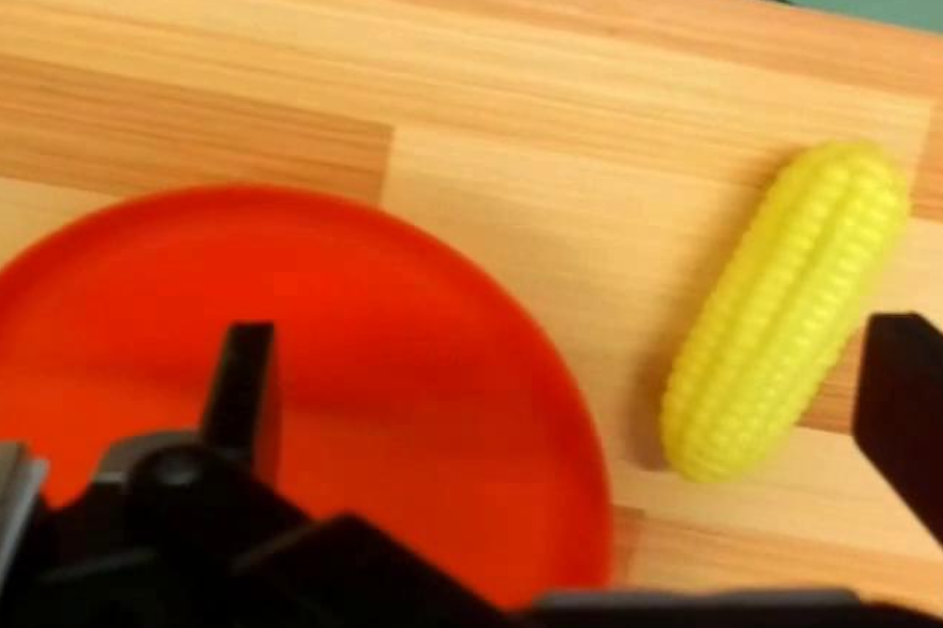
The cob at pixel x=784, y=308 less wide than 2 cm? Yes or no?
No.
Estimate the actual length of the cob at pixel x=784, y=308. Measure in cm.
9.7
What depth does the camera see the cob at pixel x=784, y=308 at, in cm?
27.0
